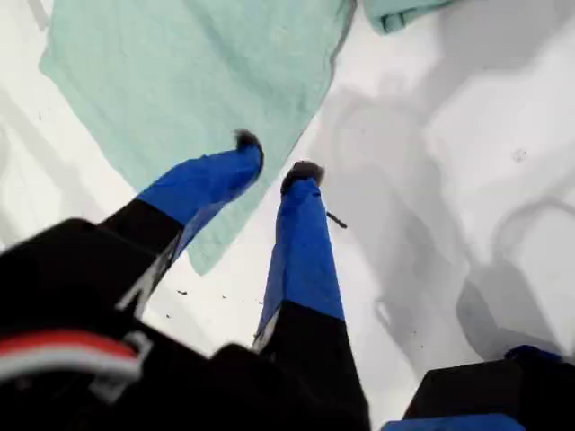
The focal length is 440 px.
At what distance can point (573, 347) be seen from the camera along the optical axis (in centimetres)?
20.7

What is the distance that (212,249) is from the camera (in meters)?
0.338
